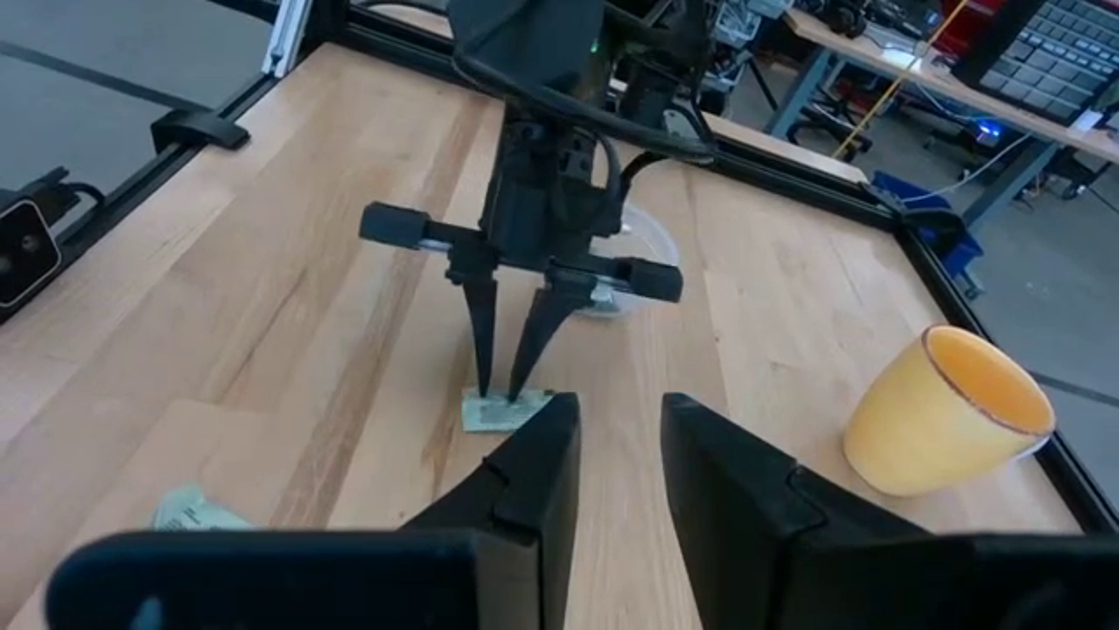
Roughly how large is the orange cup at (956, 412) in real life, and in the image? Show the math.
Actual size ~ 12.1 cm
Opposite edges: (880, 489), (1010, 359)
Apparent size = sqrt((1010 - 880)**2 + (489 - 359)**2) = 184 px
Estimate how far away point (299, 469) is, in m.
0.278
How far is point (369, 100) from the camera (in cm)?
54.8
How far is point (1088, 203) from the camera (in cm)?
500.8
